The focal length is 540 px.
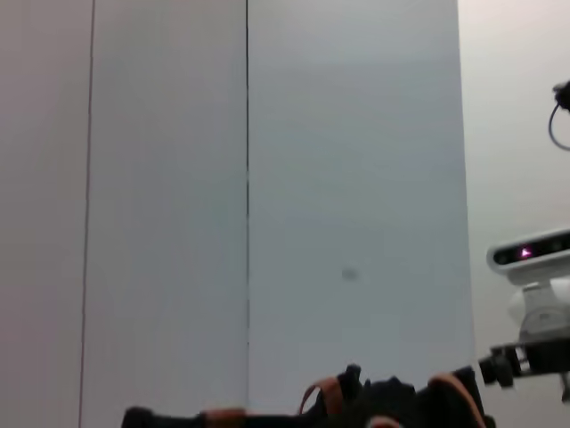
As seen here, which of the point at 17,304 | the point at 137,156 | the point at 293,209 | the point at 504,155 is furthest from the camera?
the point at 504,155

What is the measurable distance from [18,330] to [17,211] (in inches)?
5.01

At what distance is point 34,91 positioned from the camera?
24.47 inches

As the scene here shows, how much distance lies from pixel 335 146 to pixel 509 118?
1598 millimetres

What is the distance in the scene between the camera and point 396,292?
95.4cm

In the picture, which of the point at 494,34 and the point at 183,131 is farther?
the point at 494,34

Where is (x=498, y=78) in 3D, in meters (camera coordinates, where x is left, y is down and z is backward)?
(-0.952, -0.603, -2.381)

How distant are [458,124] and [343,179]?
224 millimetres

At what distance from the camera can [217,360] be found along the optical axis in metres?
0.945

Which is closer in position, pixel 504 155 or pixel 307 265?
pixel 307 265

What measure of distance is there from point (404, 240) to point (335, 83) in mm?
332

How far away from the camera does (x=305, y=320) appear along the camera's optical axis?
997 mm

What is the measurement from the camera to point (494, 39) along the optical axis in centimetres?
241.8

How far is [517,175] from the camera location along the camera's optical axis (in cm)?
229.8

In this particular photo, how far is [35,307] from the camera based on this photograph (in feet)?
1.995

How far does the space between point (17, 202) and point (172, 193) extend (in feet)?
0.927

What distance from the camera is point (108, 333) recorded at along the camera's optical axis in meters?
0.710

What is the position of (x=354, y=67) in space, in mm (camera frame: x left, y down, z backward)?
(-145, -287, -1044)

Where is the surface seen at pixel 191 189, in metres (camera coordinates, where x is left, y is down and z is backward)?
(0.145, -0.045, -0.900)

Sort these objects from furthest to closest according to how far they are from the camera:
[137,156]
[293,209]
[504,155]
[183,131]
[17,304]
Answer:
[504,155]
[293,209]
[183,131]
[137,156]
[17,304]

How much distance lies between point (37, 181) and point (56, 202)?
0.113 ft

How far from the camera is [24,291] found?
0.597m

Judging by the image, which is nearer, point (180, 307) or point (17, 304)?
point (17, 304)
